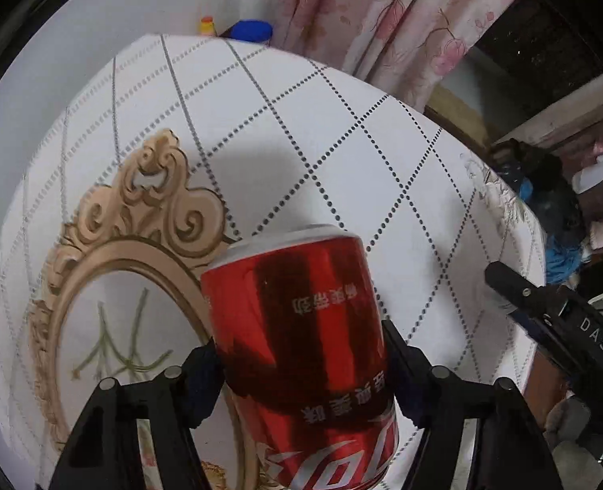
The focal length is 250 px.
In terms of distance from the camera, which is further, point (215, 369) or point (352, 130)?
point (352, 130)

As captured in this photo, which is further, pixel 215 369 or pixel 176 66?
pixel 176 66

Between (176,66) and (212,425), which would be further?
(176,66)

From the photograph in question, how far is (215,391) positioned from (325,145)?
0.582ft

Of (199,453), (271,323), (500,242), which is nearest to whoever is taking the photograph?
(271,323)

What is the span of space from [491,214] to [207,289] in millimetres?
271

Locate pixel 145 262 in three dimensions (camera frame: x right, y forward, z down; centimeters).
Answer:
(-10.2, 13.7, 1.0)

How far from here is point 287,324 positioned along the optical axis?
0.070 m

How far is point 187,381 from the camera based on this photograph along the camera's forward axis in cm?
7.1

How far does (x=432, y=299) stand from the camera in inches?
6.59

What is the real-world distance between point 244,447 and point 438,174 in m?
0.275

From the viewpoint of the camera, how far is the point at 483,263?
187 millimetres

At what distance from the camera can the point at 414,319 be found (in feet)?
0.527

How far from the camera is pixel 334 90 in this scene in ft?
0.652

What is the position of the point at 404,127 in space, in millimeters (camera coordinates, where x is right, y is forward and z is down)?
(100, 204, -116)

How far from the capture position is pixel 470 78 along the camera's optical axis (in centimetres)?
114.9

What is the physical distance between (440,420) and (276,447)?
58 mm

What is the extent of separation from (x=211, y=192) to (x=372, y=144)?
0.134m

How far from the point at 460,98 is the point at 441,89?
0.156 m

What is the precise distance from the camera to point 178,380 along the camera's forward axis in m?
0.069

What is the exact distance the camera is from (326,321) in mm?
72

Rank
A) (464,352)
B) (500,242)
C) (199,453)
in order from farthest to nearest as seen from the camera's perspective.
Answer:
1. (500,242)
2. (464,352)
3. (199,453)

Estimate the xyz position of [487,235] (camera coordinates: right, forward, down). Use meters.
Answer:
(0.188, 0.196, -0.013)
